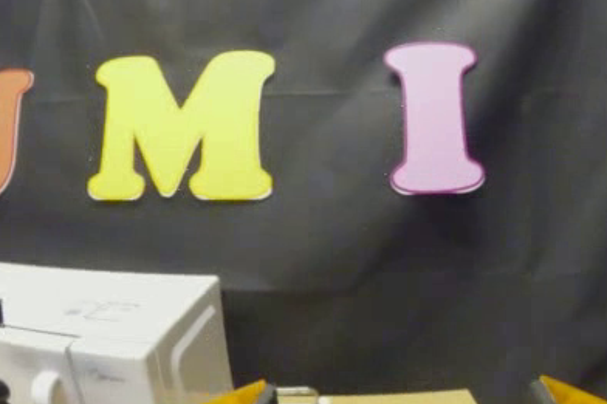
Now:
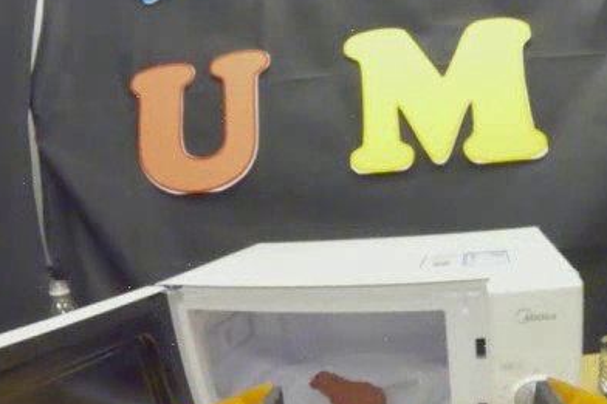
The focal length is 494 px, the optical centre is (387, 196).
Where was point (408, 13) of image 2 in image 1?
[161, 40]
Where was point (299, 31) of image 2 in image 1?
[64, 53]
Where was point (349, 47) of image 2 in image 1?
[101, 72]
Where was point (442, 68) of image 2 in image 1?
[180, 100]
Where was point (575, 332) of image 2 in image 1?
[144, 396]
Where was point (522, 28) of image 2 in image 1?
[266, 62]
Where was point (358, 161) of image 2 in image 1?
[94, 187]
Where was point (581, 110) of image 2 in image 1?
[311, 152]
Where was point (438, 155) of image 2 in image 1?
[166, 188]
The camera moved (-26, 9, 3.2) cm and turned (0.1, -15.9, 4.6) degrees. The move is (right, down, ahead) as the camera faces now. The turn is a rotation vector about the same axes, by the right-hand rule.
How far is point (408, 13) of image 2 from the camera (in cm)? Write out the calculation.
In image 1: (161, 40)
Lens distortion: too large to triangulate
Depth ~ 89.6 cm
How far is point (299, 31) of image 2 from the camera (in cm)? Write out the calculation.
In image 1: (64, 53)
Lens distortion: too large to triangulate
Depth ~ 92.3 cm
